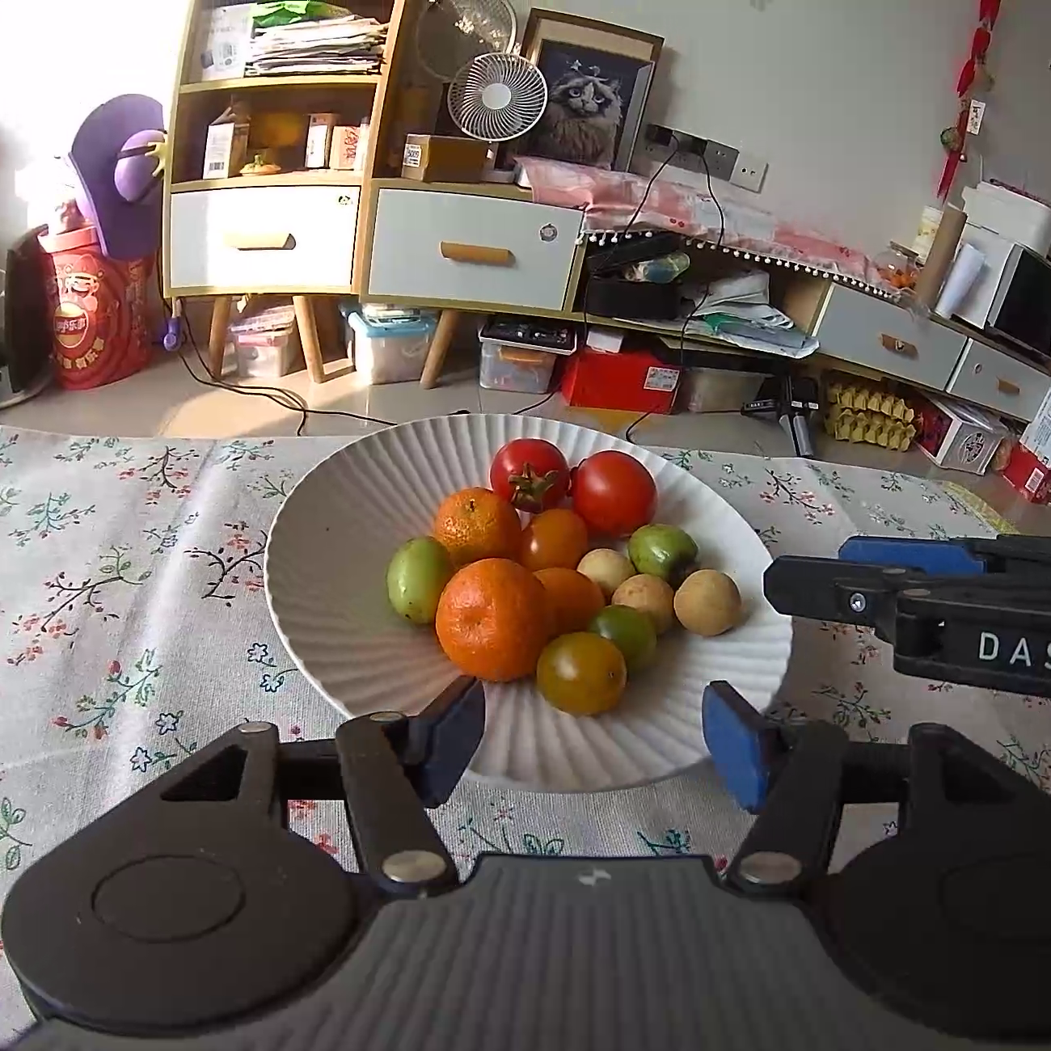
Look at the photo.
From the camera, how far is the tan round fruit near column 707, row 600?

22cm.

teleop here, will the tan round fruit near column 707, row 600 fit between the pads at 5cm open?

Yes.

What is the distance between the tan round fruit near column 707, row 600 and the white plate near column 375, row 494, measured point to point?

15cm.

